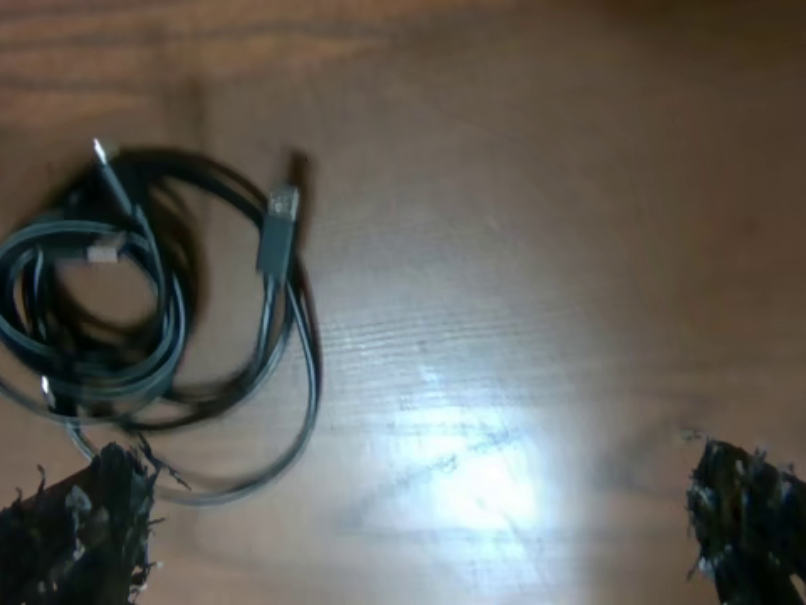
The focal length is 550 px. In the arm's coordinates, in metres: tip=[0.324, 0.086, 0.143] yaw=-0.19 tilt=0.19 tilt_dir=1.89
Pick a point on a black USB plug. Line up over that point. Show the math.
Black USB plug: at (284, 199)
Going straight down, the gripper lands at: (442, 288)
Error right in the picture: about -0.063 m
Error up in the picture: about 0.041 m
Picture right, in the arm's axes = (cos(yaw), sin(yaw)) = (cos(-0.19), sin(-0.19)) = (0.982, -0.189)
Picture up, in the arm's axes = (-sin(yaw), cos(yaw)) = (0.189, 0.982)
Move = error right * picture right + error up * picture up = -0.063 * (0.982, -0.189) + 0.041 * (0.189, 0.982) = (-0.054, 0.052) m
Goal = tip + move = (0.324, 0.086) + (-0.054, 0.052) = (0.270, 0.138) m
Distance to move = sqrt((-0.054)^2 + 0.052^2) = 0.075 m
Lined up before moving (within 0.02 m)? 0.075 >= 0.02, so no
